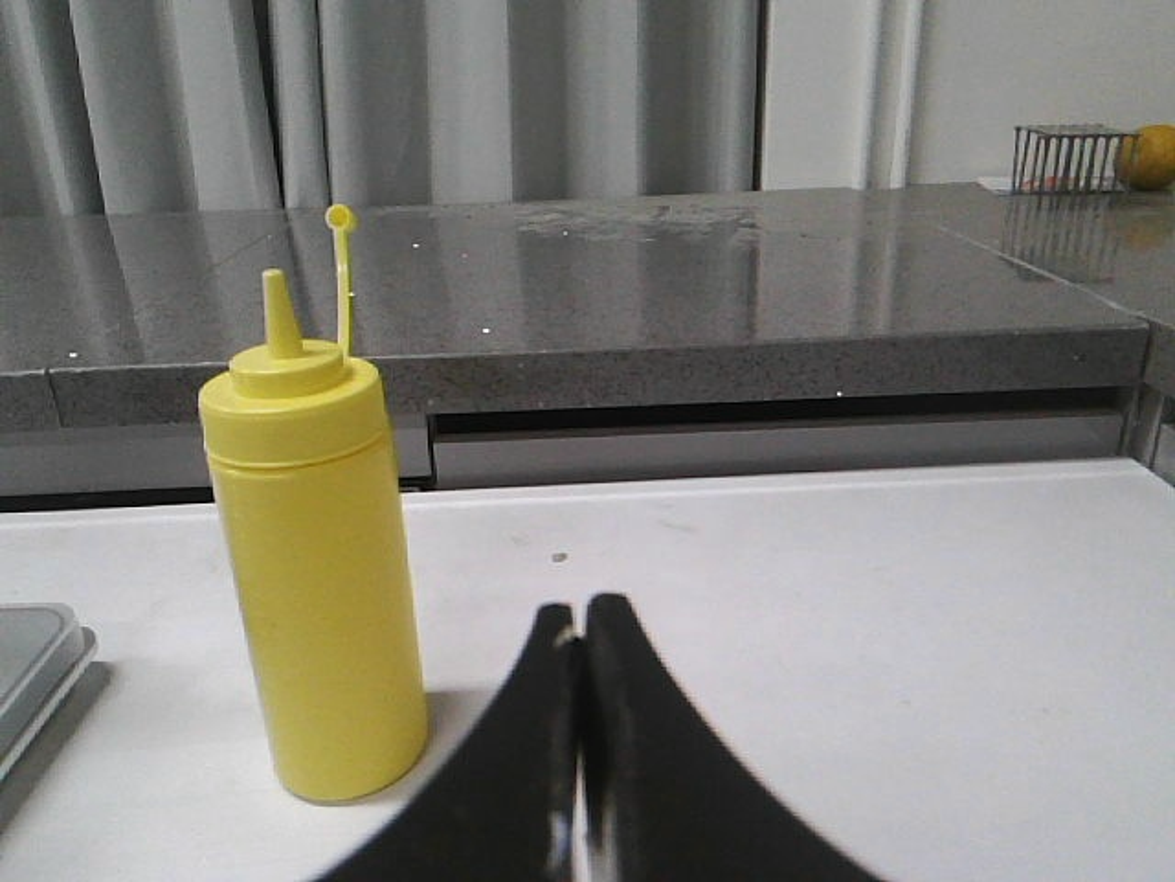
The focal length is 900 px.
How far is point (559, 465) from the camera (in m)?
0.608
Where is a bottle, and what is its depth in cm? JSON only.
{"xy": [316, 572], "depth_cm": 31.2}
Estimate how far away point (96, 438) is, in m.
0.593
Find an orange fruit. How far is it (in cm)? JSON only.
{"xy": [1153, 158], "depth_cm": 100.0}
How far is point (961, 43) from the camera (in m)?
1.069
